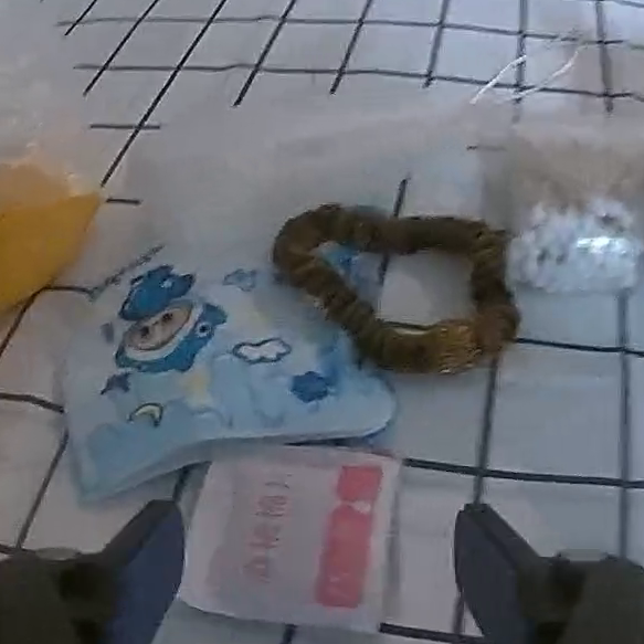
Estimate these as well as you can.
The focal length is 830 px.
> If the camera image is displayed rotated a half-turn, which side, right or left, would the brown scrunchie be on relative to the pink-and-white packet at pixel <297, 544>?
left
> If this photo were flipped top to bottom, would the blue cartoon pouch appear to the right or left of the brown scrunchie?
left
> Which thirds line could the blue cartoon pouch reach without crossing the centre of the frame: right or left?
left
